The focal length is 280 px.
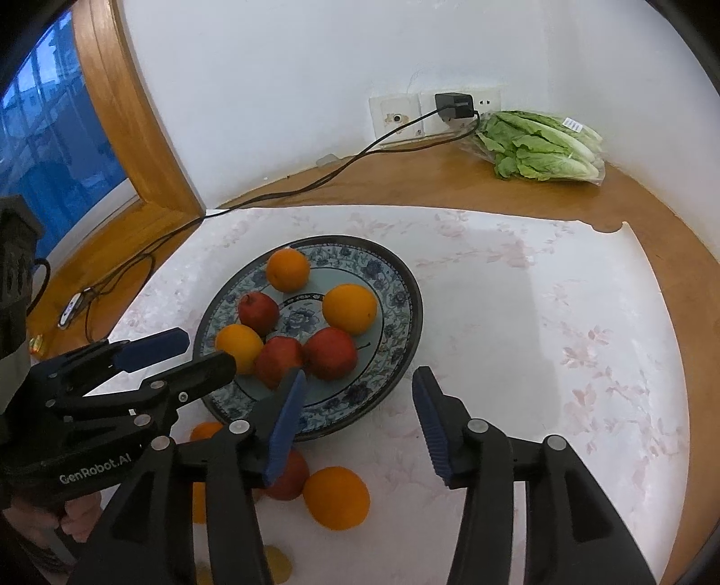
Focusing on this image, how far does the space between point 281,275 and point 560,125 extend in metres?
0.428

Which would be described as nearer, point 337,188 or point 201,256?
point 201,256

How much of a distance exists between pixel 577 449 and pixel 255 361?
204mm

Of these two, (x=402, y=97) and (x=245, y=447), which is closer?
(x=245, y=447)

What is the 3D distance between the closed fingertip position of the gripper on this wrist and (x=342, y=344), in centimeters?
2.8

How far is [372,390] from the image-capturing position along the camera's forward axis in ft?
0.490

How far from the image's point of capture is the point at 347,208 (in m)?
0.313

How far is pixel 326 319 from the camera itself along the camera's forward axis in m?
0.176

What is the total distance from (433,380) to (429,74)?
0.495 metres

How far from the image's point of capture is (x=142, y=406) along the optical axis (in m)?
0.080

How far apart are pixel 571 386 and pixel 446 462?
4.77 inches

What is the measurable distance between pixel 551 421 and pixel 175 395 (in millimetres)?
195

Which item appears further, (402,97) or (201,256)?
(402,97)

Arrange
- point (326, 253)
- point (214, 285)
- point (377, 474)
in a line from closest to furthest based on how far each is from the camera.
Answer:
point (377, 474)
point (326, 253)
point (214, 285)

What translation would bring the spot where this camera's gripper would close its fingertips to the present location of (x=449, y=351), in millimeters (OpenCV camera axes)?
(55, -5, 40)

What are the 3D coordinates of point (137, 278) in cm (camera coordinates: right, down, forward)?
(-36.9, -3.8, 34.7)

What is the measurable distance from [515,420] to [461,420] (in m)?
0.078

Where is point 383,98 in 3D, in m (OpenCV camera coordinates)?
(0.038, -0.335, 0.368)

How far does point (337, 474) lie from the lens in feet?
0.369

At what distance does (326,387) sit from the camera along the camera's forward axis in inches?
6.44

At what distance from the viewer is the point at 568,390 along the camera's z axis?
0.418ft

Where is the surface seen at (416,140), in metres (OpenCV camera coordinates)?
(0.101, -0.289, 0.429)

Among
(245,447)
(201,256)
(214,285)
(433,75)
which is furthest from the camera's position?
(433,75)

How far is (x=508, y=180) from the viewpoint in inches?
11.83

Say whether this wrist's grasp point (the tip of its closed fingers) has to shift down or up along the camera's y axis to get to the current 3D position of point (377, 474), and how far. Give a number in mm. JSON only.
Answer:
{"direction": "down", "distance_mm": 58}

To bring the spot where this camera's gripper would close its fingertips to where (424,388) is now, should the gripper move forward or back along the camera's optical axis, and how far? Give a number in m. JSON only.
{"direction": "back", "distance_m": 0.029}

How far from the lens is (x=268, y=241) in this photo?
0.982ft
